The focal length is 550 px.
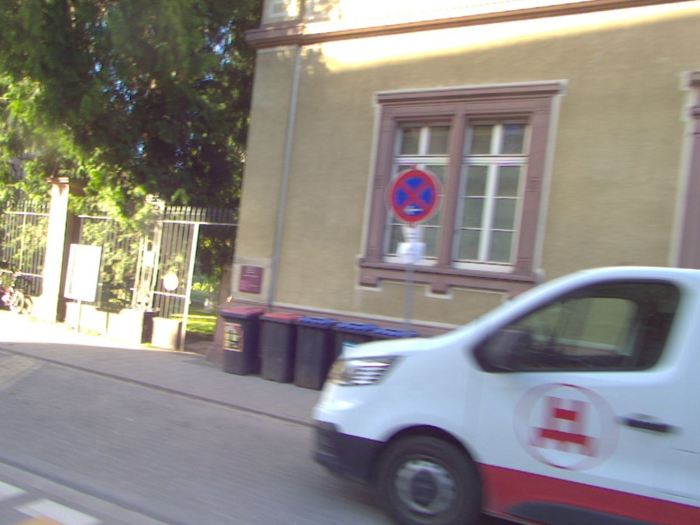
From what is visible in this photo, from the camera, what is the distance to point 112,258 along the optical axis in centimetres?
1248

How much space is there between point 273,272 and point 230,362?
175cm

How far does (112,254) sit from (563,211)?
30.9 feet

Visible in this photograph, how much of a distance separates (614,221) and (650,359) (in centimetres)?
439

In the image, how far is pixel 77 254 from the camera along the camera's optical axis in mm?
11510

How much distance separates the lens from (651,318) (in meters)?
4.95

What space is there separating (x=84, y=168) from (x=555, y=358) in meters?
13.0

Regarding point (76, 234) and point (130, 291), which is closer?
point (130, 291)

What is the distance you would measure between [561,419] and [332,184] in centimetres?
656

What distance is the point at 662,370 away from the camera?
3.36m

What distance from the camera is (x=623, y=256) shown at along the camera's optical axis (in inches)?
311

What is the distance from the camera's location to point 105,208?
11.4 meters

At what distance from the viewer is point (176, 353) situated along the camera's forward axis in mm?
10788

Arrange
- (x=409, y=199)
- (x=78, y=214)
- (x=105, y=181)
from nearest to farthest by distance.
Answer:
1. (x=409, y=199)
2. (x=105, y=181)
3. (x=78, y=214)

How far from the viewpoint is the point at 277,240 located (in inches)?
386

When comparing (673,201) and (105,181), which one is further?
(105,181)

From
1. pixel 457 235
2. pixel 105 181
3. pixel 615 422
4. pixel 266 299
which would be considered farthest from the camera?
pixel 105 181

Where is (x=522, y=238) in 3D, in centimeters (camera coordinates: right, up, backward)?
(244, 32, -835)

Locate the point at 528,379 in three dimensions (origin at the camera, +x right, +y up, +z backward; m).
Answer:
(1.11, -0.72, -3.63)

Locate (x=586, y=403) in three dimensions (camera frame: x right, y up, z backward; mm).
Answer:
(1415, -830, -3506)

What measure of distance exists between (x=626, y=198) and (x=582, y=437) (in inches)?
210

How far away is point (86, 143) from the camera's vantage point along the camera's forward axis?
1064 centimetres

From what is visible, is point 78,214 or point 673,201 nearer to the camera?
point 673,201
